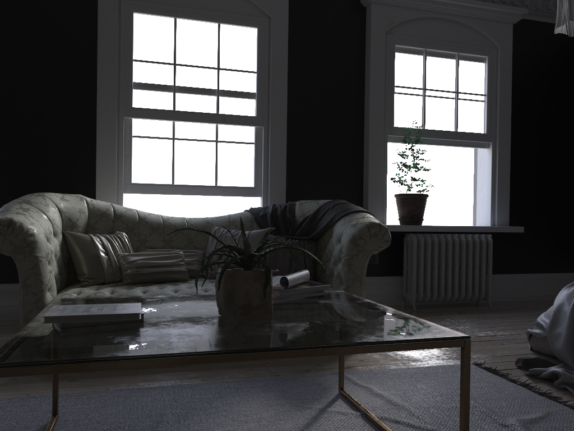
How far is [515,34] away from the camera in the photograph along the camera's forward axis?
6.07m

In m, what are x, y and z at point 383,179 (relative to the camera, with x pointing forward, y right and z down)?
(5.45, 1.05, -0.51)

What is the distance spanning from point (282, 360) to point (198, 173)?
234 cm

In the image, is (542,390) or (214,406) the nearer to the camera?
(214,406)

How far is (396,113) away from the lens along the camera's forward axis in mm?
5542

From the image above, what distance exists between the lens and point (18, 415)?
92.4 inches

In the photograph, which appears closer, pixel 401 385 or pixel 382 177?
pixel 401 385

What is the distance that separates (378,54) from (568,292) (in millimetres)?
3198

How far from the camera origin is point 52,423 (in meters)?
2.20

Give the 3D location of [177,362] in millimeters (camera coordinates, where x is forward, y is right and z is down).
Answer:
(1393, -306, 383)

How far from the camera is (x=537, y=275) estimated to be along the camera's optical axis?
244 inches

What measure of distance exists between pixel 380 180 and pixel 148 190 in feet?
8.04

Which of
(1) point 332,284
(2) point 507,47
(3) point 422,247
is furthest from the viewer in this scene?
(2) point 507,47

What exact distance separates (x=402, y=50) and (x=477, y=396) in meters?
4.07

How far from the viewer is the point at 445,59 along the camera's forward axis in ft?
18.7

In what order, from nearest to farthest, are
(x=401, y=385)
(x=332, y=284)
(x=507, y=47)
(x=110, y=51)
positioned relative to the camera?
(x=401, y=385) → (x=332, y=284) → (x=110, y=51) → (x=507, y=47)

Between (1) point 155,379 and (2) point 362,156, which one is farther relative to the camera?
(2) point 362,156

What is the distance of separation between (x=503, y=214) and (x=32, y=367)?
5.64 meters

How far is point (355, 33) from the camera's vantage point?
5482 mm

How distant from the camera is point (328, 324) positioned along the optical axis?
1.81 m

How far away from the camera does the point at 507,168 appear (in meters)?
5.90

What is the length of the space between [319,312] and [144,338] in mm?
760

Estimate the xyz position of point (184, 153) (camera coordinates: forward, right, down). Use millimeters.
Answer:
(4954, -1025, -716)
